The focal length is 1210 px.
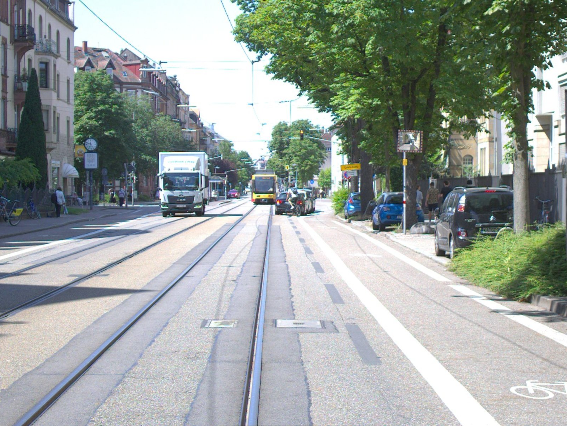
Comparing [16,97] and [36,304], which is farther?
[16,97]

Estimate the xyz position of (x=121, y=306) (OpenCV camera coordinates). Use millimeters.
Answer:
(-2089, 1197, 15652)

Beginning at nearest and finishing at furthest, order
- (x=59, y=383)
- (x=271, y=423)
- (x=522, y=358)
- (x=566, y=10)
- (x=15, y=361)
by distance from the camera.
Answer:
1. (x=271, y=423)
2. (x=59, y=383)
3. (x=15, y=361)
4. (x=522, y=358)
5. (x=566, y=10)

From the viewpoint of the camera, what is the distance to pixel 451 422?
8.09 m

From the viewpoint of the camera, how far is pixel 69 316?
14.6 metres

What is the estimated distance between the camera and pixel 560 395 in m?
9.47

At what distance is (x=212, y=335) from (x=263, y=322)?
4.50 feet

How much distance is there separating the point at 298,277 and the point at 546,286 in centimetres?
500

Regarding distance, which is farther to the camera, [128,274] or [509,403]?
[128,274]

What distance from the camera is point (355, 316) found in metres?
14.9

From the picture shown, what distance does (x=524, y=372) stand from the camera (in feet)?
34.7

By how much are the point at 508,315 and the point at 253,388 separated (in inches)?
282

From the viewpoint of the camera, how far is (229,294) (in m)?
17.6

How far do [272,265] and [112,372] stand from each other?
45.9ft

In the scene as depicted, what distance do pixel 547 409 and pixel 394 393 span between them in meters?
1.17

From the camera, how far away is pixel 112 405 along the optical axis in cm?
862

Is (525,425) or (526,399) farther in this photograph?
(526,399)

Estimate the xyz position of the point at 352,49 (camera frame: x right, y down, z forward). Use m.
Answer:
(2.50, -5.88, 43.96)

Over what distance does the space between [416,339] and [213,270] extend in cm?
1020

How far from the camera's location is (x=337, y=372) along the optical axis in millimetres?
10280

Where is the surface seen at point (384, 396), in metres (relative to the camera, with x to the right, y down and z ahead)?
(0.76, 1.37, 9.11)

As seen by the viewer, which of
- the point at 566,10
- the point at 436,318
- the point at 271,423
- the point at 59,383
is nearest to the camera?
the point at 271,423

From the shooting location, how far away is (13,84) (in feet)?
256
